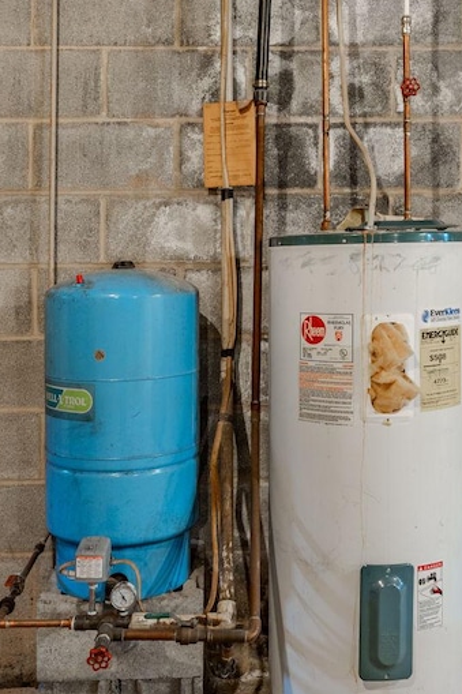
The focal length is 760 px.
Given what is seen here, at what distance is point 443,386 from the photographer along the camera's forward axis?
175cm

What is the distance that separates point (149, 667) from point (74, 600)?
0.23 metres

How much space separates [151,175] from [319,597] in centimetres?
115

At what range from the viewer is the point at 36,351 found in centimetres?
208

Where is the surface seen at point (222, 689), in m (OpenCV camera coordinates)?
(-0.03, 0.93, 2.16)

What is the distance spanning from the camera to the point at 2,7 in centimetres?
198

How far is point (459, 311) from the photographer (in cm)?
177

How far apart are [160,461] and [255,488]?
0.29 m

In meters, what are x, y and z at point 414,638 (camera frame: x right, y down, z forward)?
(0.40, 0.64, 1.78)

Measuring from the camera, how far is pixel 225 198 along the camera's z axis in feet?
6.73

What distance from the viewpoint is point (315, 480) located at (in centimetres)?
176

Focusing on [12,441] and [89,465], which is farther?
[12,441]

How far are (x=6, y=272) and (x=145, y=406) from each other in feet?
2.03

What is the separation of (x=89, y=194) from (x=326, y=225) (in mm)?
653

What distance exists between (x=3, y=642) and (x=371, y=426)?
124 cm

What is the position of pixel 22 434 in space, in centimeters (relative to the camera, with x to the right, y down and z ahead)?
(-59, 24, 211)

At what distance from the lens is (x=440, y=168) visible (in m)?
2.17

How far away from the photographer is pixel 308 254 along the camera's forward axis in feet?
5.60

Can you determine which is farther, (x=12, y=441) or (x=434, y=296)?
(x=12, y=441)

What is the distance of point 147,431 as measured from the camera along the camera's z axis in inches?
69.9
